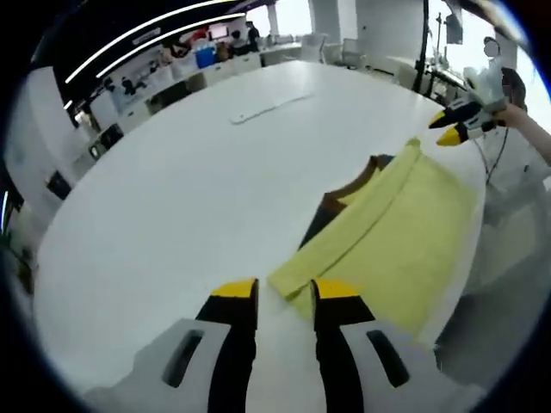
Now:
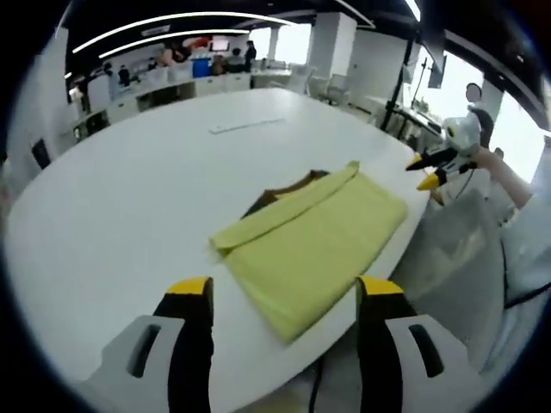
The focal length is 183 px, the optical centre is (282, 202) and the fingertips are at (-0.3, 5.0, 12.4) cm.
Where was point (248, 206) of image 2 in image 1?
[309, 222]
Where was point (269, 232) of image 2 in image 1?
[344, 257]
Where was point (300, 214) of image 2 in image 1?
[375, 223]
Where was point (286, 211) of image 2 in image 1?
[361, 220]
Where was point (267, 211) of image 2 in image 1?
[338, 224]
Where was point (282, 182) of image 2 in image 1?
[337, 177]
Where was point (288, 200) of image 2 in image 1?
[360, 204]
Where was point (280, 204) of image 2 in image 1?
[352, 212]
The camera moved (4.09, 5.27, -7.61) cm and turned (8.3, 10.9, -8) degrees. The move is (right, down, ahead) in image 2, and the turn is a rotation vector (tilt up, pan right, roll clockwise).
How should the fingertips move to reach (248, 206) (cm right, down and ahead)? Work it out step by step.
In image 1: (309, 222)
Lens distortion: small
With the camera's turn undone = (309, 222) rotated by (-8.3, -10.9, 8) degrees = (269, 250)
Parallax in y = 250 - 206 = 44 px
Pixels from centre = 250 - 202 = 48 px
Depth = (focal length * move down - pixels from centre * move ahead) / parallax = (183 * 5.27 - 48 * (-7.61)) / 44 = (964.41 - (-365.28)) / 44 = 1329.69 / 44 = 30.2 cm
Right of the camera ≈ -5.8 cm
Down from the camera ≈ 0.7 cm
Offset = (right, down, depth) - fingertips = (-5.8, 0.7, 30.2) - (-0.3, 5.0, 12.4) = (-5.5, -4.3, 17.8) cm
Between the fingers? no
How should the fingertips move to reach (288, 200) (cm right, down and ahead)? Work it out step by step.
In image 1: (360, 204)
Lens distortion: small
With the camera's turn undone = (360, 204) rotated by (-8.3, -10.9, 8) degrees = (320, 238)
Parallax in y = 238 - 200 = 38 px
Pixels from centre = 238 - 202 = 36 px
Depth = (focal length * move down - pixels from centre * move ahead) / parallax = (183 * 5.27 - 36 * (-7.61)) / 38 = (964.41 - (-273.96)) / 38 = 1238.37 / 38 = 32.6 cm
Right of the camera = (x - centre x) * depth / focal length = (288 - 282) * 32.6 / 183 = 1.1 cm
Down from the camera = (y - centre y) * depth / focal length = (200 - 202) * 32.6 / 183 = -0.4 cm
Offset = (right, down, depth) - fingertips = (1.1, -0.4, 32.6) - (-0.3, 5.0, 12.4) = (1.4, -5.4, 20.2) cm
Between the fingers? no
